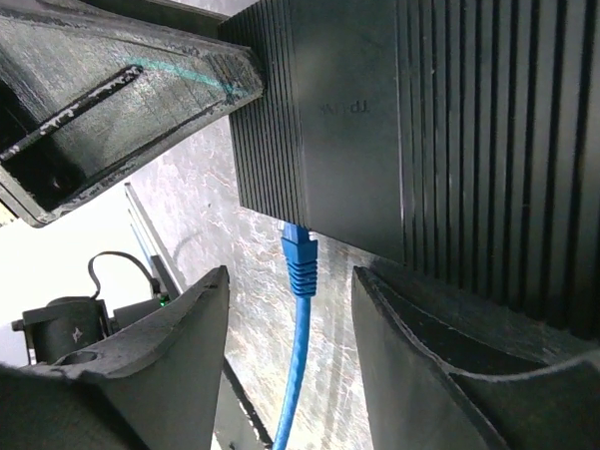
The real-world distance between the spot at pixel column 195, row 388 and the spot at pixel column 12, row 183 is approximately 90 mm.
The 3D distance between the spot at pixel column 359, row 231 and the spot at pixel column 314, row 92 comes to 36 mm.
Going straight from the spot at pixel column 456, row 274 to the spot at pixel column 15, row 19 covers 128 mm.
From the viewpoint of this photo, the spot at pixel column 122, row 64 is 127 mm away.
Along the camera's viewing axis, the spot at pixel column 314, row 92 is 106 mm out.
The distance from the camera to the spot at pixel column 15, row 19 exceeds that to the spot at pixel column 195, row 388 by 20 mm.
